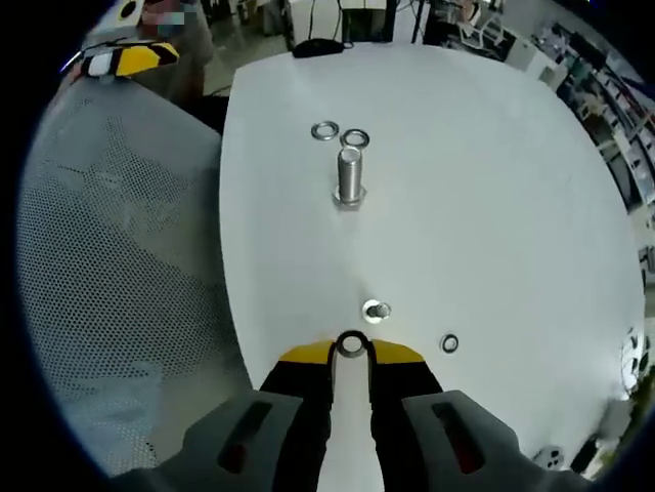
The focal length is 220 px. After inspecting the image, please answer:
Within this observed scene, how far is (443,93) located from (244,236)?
15.56 inches

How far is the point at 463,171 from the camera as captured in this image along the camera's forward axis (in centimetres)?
23.3

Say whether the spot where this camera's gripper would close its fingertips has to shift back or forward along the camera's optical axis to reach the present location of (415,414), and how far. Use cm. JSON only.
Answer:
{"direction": "back", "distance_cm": 8.1}

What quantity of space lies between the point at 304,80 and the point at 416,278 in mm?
369

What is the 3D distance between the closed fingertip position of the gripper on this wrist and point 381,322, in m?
0.063

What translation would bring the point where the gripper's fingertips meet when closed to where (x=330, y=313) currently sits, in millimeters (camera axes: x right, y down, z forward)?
(-22, 5, 61)

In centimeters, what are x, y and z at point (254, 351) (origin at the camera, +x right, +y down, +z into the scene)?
(-8.4, 10.0, 17.7)

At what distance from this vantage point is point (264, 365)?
173 mm

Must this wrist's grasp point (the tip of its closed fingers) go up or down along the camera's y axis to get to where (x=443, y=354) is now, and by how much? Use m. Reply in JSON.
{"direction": "down", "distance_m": 0.048}

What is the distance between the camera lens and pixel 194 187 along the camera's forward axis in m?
0.224

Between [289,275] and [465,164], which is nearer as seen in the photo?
[289,275]

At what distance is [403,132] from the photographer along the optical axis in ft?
0.824

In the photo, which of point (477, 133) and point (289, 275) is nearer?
point (289, 275)

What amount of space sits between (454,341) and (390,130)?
26.1 centimetres

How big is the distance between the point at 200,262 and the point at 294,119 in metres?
0.226

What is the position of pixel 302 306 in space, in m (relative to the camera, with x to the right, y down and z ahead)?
(-0.036, 0.055, 0.190)

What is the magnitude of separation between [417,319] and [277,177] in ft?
0.689

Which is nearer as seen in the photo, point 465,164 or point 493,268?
point 493,268

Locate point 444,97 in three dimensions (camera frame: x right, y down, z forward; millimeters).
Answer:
(179, -259, 283)

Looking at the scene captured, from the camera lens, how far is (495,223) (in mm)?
211

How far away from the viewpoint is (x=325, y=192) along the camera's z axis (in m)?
0.225

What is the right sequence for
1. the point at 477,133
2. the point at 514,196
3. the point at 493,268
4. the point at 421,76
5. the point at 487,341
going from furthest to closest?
the point at 421,76 > the point at 477,133 > the point at 514,196 > the point at 493,268 > the point at 487,341

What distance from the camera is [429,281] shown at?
0.195 meters

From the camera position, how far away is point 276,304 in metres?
0.191

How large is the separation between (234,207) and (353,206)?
0.440ft

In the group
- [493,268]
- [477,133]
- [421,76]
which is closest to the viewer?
[493,268]

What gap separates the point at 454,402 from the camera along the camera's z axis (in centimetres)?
4.8
